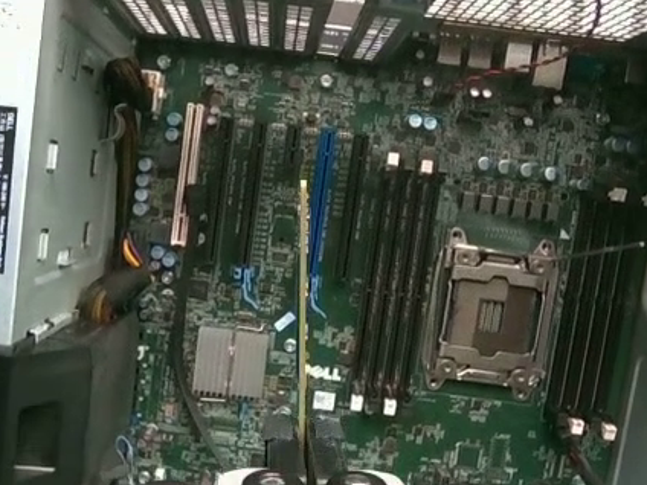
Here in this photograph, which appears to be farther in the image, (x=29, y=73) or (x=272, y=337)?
(x=272, y=337)

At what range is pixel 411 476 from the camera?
15.43 inches

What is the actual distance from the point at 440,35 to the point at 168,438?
0.977ft

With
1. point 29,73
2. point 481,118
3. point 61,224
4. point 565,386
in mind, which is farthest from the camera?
point 565,386

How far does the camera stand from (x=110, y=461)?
0.283 metres

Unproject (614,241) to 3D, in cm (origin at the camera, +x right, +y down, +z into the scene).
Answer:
(17.8, 0.0, 38.9)

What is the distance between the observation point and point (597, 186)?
1.253 feet

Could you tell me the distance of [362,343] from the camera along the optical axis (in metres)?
0.380

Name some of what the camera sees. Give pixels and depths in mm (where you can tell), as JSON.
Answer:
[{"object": "CPU socket", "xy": [490, 311], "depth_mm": 386}, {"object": "ram", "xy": [302, 311]}]

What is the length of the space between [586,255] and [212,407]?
24.0 cm

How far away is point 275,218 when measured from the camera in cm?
37.3

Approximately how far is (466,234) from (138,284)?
7.91 inches

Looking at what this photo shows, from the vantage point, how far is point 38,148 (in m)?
0.230

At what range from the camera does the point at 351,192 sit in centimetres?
37.0

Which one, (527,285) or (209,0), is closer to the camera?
(209,0)

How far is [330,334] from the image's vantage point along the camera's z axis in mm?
381

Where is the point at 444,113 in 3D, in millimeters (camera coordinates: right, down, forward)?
(73, -79, 376)

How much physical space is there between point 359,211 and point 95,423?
0.195 meters
